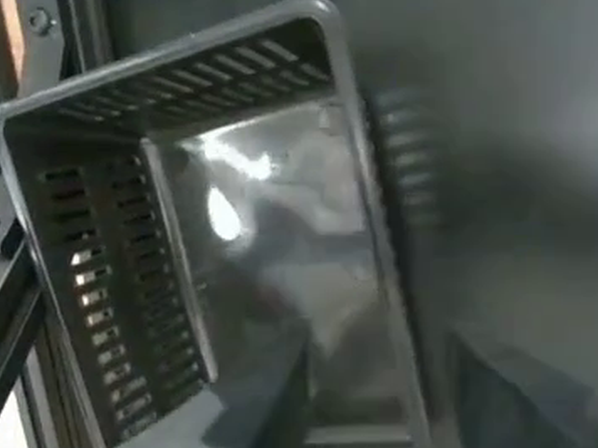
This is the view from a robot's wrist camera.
Question: In the left-right direction, how far is the black slatted basket at (210, 225) from the fingers? Reply in plain English.
Answer: Roughly 57mm left for the black slatted basket at (210, 225).

Question: What's the distance to the black slatted basket at (210, 225) from the camera position? Reply in plain English.
Answer: Maybe 209mm.

